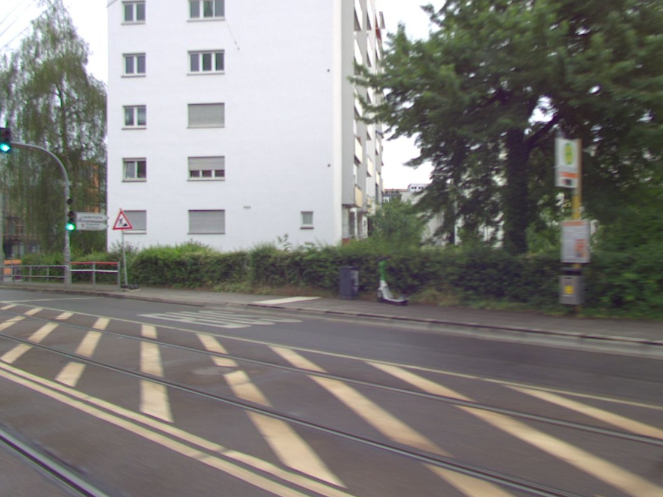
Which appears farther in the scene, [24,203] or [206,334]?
[24,203]

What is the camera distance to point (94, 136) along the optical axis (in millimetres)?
36201

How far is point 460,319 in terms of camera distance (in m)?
12.1

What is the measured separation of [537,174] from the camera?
1782cm

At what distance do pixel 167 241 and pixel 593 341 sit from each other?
26.1 metres

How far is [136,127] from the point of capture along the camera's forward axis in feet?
107

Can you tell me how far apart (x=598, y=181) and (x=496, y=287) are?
3522 millimetres

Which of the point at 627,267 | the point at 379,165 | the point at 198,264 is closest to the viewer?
the point at 627,267

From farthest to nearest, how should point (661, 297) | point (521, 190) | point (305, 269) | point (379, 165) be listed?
point (379, 165)
point (305, 269)
point (521, 190)
point (661, 297)

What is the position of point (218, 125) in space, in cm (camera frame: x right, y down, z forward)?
(-594, -634, 3178)

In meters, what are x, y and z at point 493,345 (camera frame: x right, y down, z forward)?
(2.76, 1.60, 10.08)

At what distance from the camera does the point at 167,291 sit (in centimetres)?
2329

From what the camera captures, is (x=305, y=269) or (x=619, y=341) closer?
(x=619, y=341)

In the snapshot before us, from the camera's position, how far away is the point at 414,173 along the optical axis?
1833 cm

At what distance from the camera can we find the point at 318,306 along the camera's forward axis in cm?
1564

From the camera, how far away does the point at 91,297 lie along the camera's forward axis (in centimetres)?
2252

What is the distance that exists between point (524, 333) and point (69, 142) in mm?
33907

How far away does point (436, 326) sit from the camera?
11571 millimetres

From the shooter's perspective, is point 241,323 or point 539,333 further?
point 241,323

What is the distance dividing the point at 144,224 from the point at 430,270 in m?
21.5

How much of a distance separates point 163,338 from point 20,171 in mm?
30978

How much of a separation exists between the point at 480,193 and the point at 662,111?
206 inches

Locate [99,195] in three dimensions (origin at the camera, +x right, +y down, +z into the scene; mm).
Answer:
(-13808, -3070, 35939)
